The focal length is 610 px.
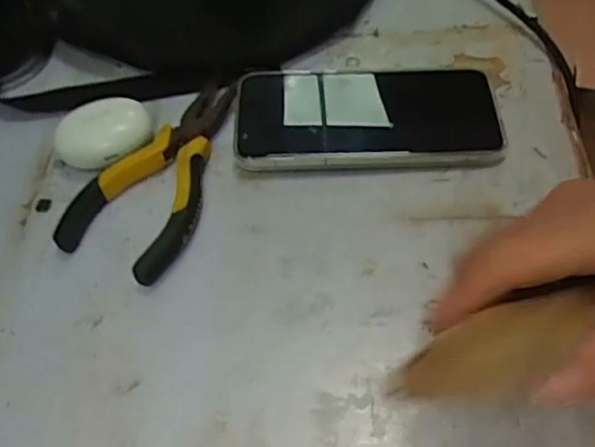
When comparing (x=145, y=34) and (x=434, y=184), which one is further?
(x=145, y=34)

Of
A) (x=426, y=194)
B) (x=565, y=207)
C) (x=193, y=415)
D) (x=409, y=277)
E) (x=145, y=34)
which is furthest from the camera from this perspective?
(x=145, y=34)

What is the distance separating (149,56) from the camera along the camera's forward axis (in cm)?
42.4

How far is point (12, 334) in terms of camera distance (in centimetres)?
32.0

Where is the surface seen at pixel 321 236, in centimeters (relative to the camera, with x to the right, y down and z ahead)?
(1.4, 0.7, 34.1)

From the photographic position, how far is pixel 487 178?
1.168 feet

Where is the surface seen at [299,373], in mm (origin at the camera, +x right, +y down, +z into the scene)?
(1, 73, 295)

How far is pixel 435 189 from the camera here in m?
0.355

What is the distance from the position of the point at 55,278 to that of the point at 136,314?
55 mm

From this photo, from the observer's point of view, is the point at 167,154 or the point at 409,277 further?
the point at 167,154

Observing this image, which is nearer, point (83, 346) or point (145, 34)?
point (83, 346)

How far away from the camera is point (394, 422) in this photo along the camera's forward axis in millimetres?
276

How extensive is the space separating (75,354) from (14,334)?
0.036 meters

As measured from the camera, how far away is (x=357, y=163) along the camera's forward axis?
36.2cm

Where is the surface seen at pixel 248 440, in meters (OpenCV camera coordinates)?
(-0.022, 0.099, 0.278)

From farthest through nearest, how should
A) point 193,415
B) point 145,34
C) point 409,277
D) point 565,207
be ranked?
point 145,34 → point 409,277 → point 193,415 → point 565,207

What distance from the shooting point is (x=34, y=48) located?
1.463 ft

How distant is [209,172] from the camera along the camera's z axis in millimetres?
374

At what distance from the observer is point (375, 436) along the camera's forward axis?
27.5 cm

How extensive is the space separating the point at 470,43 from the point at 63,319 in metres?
0.318

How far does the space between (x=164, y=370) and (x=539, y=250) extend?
18.8 centimetres

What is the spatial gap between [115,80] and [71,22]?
4.9 cm

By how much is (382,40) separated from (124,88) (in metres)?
0.191
